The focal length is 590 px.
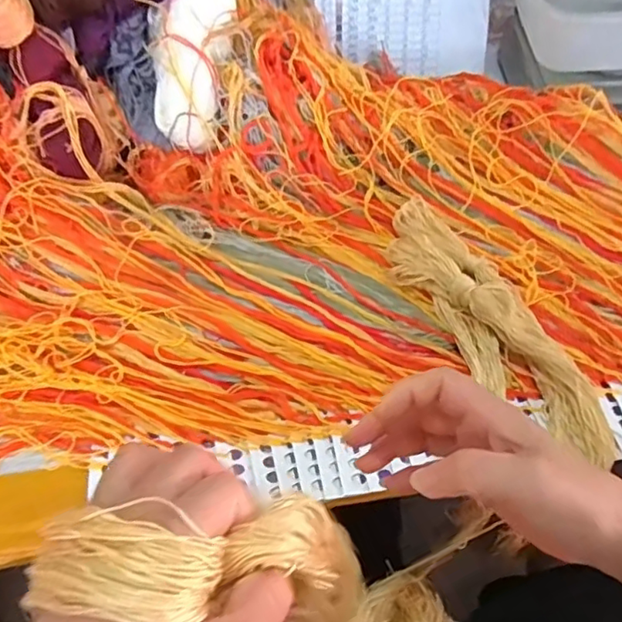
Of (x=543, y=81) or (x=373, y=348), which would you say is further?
(x=543, y=81)

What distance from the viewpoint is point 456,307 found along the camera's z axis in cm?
52.2

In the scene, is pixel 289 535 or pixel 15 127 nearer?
pixel 289 535

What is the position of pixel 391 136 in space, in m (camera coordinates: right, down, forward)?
(0.081, -0.165, 0.599)

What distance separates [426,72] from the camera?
0.71 meters

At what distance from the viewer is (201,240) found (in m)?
0.56

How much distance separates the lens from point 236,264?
0.55 meters

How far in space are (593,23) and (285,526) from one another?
23.05 inches

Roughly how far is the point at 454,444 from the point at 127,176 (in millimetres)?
433

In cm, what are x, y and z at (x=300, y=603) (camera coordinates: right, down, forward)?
(-0.5, 14.7, 27.5)

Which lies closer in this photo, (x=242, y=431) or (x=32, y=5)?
(x=242, y=431)

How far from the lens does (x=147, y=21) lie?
574mm

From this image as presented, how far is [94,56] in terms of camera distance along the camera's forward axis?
0.57m

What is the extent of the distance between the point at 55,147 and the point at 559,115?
0.48 m

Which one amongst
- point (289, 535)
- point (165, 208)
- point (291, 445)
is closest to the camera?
point (289, 535)

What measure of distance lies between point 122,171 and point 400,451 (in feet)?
1.37

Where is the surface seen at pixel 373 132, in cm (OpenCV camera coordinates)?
(6.3, -16.8, 59.8)

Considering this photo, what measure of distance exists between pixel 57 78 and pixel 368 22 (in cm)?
34.4

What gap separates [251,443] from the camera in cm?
47.0

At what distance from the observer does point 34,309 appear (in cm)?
52.7

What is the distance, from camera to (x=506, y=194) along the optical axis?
586mm

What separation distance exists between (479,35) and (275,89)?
26.8 centimetres

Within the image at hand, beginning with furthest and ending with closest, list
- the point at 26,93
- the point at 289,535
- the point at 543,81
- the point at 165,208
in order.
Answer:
the point at 543,81 > the point at 165,208 > the point at 26,93 > the point at 289,535
